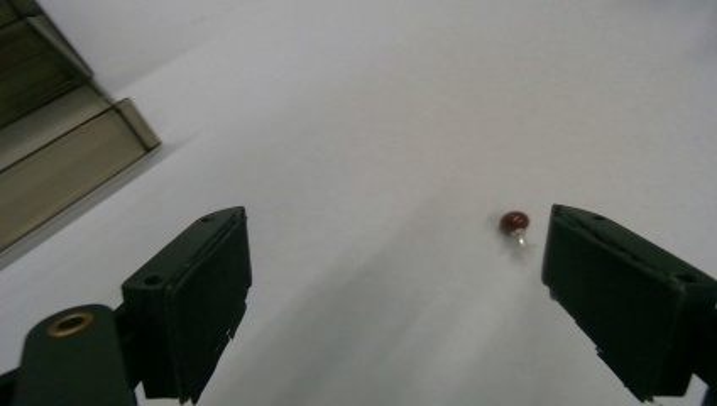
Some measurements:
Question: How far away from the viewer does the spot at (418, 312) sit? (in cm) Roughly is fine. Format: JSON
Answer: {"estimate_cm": 14}

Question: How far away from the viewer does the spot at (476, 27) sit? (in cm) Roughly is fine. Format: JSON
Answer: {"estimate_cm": 22}

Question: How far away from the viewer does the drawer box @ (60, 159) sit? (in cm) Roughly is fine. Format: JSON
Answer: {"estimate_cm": 14}

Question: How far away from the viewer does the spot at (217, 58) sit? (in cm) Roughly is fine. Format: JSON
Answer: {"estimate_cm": 20}

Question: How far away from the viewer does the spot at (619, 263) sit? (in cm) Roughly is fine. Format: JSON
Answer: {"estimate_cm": 7}

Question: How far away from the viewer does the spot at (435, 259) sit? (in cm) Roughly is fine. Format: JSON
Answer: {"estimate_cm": 15}

